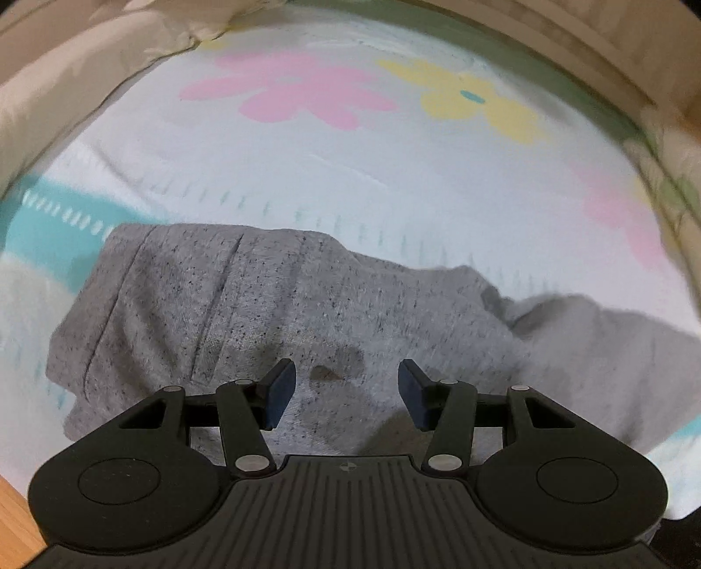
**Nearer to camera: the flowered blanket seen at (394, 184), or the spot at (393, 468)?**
the spot at (393, 468)

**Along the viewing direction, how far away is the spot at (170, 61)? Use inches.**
about 15.8 inches

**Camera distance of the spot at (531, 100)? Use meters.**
about 0.569 meters

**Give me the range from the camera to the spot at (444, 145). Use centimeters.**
about 38.5 centimeters

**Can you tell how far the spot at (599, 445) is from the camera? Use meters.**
about 0.053 meters

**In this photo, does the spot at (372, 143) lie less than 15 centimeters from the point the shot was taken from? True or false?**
false

